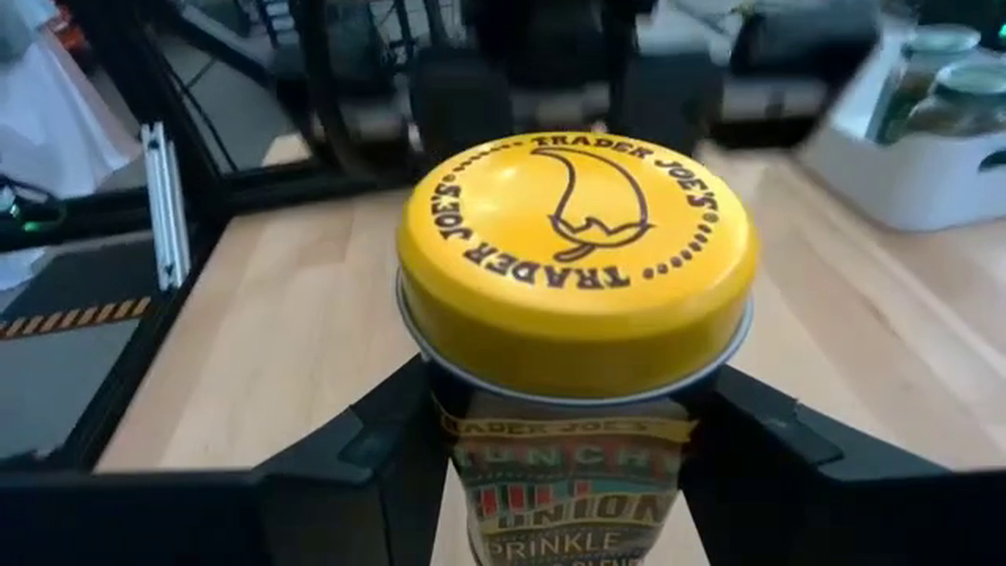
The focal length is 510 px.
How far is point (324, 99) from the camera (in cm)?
15.7
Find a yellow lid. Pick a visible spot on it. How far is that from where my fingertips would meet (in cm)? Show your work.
Where the fingertips would meet: at (547, 371), depth ≈ 10.9 cm
Yellow lid: at (577, 241), depth ≈ 5.9 cm
Forward = object depth - fingertip depth = 5.9 - 10.9 = -5.0 cm
Right of the fingertips ≈ -0.1 cm
Down from the fingertips ≈ -2.3 cm
Total distance = √(forward² + right² + down²) = √((-5.0)² + (-0.1)² + (-2.3)²) = 5.5 cm
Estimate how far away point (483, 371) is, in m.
0.06
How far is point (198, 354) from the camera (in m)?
0.38
